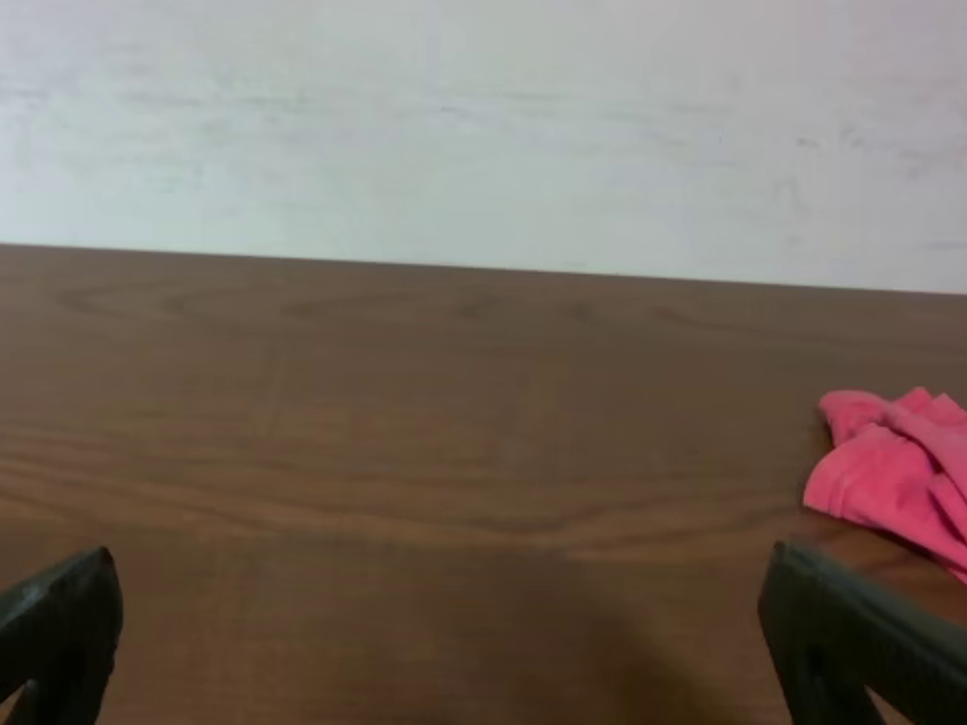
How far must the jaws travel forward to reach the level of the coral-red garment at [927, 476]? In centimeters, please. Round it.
21
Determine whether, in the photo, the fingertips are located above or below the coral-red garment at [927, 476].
below
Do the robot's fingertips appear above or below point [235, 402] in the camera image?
below
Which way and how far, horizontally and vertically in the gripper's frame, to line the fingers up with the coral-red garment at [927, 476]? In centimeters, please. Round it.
right: 26, down: 12
